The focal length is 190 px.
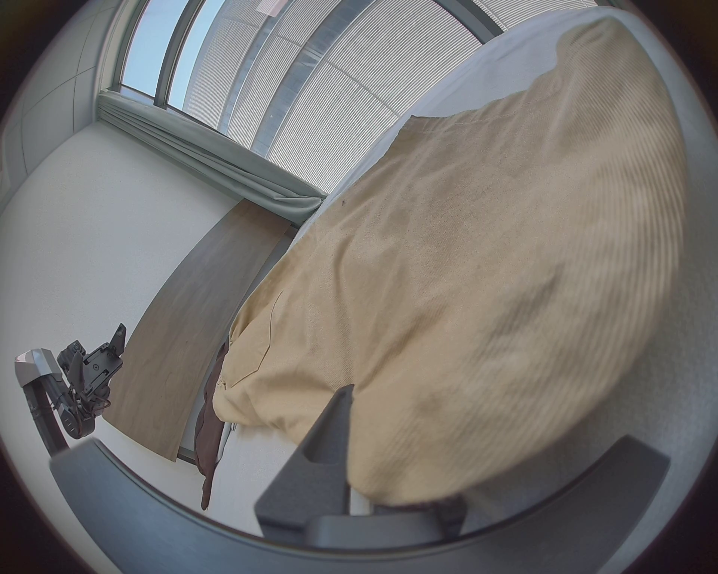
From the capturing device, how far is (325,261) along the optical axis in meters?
0.19

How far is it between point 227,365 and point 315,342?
0.24 meters

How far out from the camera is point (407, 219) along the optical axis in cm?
14.4

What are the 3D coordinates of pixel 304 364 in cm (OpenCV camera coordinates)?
(-4.1, 5.9, 14.0)

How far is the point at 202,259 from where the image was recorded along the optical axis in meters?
0.86

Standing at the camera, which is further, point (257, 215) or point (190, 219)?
point (257, 215)

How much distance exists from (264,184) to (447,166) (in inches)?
48.88

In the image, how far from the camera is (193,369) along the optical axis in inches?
25.26

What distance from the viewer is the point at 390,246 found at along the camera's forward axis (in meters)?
0.14

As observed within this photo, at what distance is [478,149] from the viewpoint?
128 mm

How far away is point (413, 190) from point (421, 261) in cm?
7.6

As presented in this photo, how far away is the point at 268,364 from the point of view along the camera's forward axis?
18.3 centimetres

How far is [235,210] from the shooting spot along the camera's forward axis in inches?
42.88

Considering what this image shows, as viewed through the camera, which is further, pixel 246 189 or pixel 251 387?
pixel 246 189

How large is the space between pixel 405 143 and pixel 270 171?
1.11 meters

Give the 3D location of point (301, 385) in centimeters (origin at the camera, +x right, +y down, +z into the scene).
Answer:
(-4.4, 7.6, 13.8)

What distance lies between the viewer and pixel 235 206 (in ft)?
3.61

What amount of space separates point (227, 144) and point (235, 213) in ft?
1.45

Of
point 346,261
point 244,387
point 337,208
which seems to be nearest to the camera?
point 346,261

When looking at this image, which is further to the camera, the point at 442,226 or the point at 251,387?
the point at 251,387

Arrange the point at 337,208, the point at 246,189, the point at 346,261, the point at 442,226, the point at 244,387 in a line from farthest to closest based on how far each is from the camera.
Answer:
1. the point at 246,189
2. the point at 337,208
3. the point at 244,387
4. the point at 346,261
5. the point at 442,226

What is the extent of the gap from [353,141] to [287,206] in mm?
552

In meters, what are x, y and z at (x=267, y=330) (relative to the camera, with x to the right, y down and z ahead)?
(-0.116, 0.055, 0.230)
